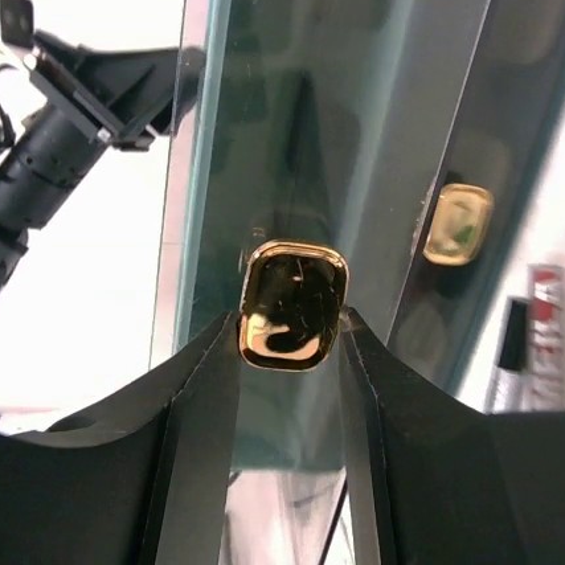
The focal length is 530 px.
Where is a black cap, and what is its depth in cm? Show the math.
Pixel: (512, 346)
Opposite edges: (510, 369), (522, 300)
Apparent size = √((522 − 510)² + (369 − 300)²) = 70 px
Actual size ≈ 3.4 cm
Distance from the camera = focal length × actual size / apparent size = 530 × 3.4 / 70 = 25.7 cm
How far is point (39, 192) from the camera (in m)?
0.417
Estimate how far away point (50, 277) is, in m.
0.794
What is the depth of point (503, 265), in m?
0.269
